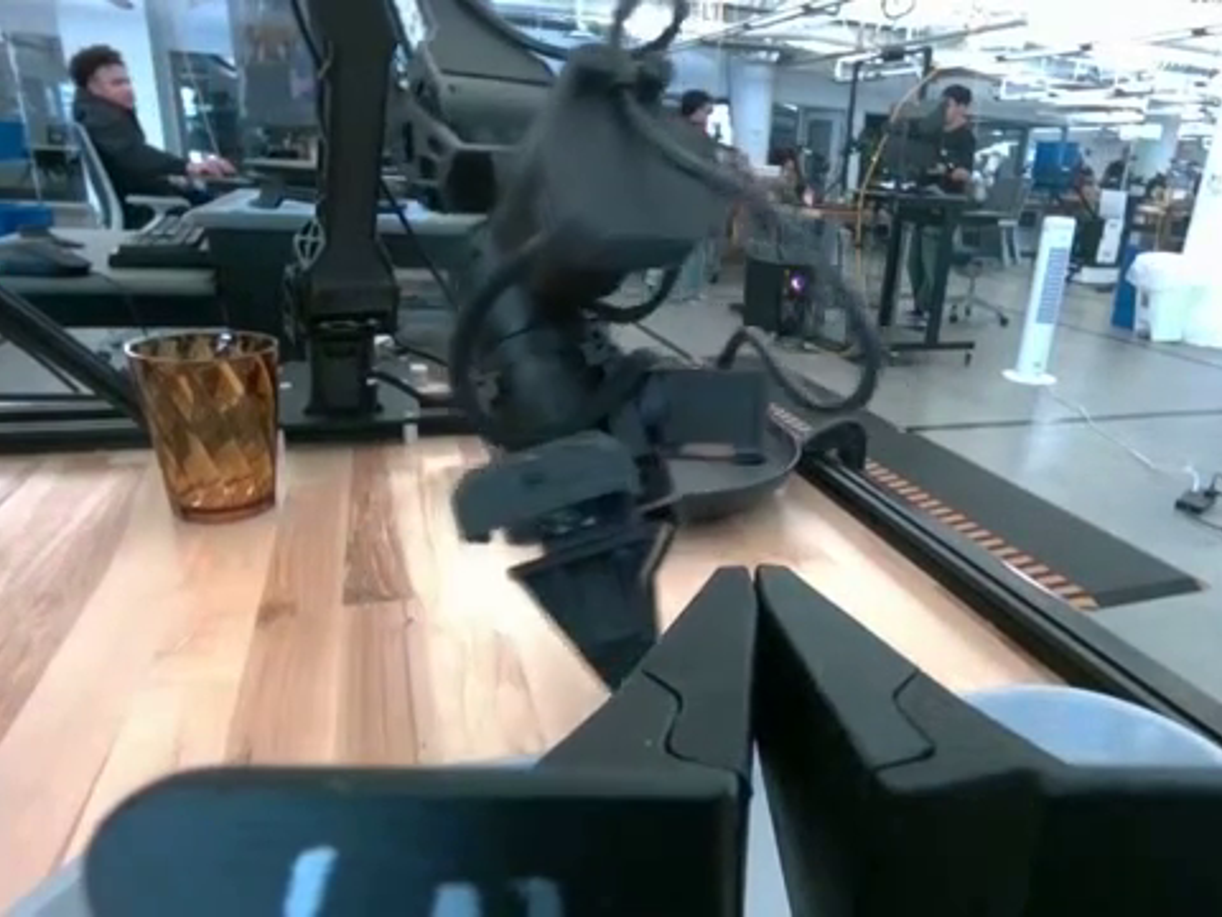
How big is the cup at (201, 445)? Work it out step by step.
Physical size ~ 13.1 cm
Edge pixels: (201, 332), (201, 520)
Size in the image = 520 - 332 = 188 px
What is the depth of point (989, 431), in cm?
364.4
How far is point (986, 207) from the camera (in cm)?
462.8
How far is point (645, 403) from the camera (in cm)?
34.2
